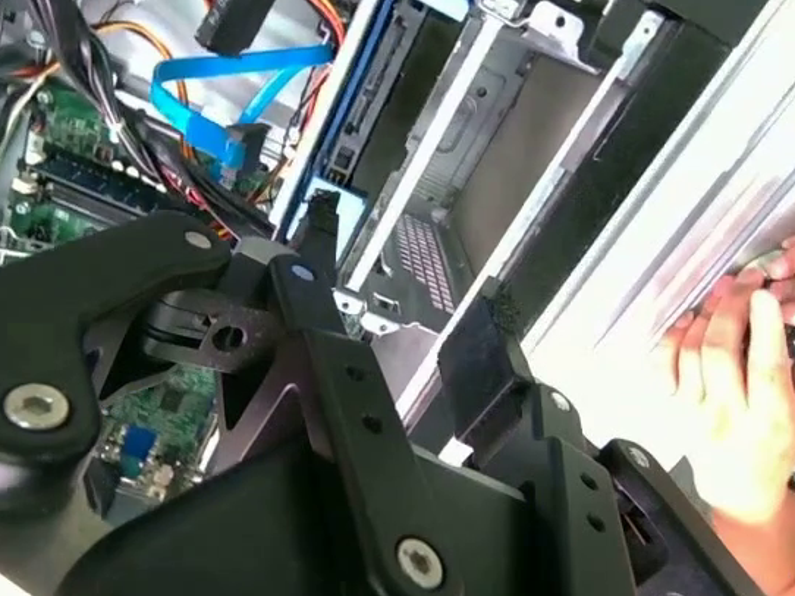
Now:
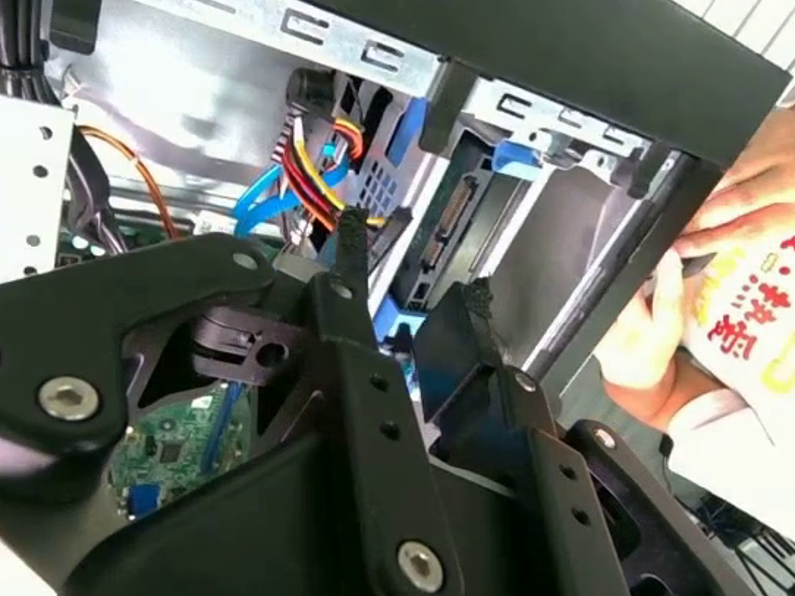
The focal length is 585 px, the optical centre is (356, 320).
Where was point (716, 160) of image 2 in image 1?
[712, 28]
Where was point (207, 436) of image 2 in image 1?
[210, 395]
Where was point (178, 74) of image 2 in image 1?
out of view
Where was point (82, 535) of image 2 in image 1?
on the gripper
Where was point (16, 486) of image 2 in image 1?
on the gripper
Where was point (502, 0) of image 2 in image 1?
out of view
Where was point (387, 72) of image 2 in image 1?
out of view
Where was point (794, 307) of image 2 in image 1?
out of view
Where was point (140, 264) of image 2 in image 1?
on the gripper
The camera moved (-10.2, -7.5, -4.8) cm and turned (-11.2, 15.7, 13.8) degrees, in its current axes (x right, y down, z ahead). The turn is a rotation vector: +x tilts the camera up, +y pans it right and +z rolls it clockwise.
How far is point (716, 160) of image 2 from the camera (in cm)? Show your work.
Same point in image 1: (712, 28)
Lens distortion: small
Without the rotation = (712, 28) rotated by (11.2, -15.7, -13.8) degrees = (461, -152)
Shift in y = -152 − 160 = -312 px
Pixels from centre = -152 − 320 = -472 px
Depth = (focal length × move down − pixels from centre × move ahead) / shift = (585 × (-7.5) − (-472) × (-4.8)) / (-312) = (-4387.5 − 2265.6) / (-312) = -6653.1 / (-312) = 21.3 cm
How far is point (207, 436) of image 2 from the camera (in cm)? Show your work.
Same point in image 1: (210, 395)
Lens distortion: small
Without the rotation = (210, 395) rotated by (11.2, -15.7, -13.8) degrees = (38, 339)
Shift in x = 38 − 207 = -169 px
Pixels from centre = 38 − 356 = -318 px
Depth = (focal length × move right − pixels from centre × move ahead) / shift = (585 × (-10.2) − (-318) × (-4.8)) / (-169) = (-5967 − 1526.4) / (-169) = -7493.4 / (-169) = 44.3 cm
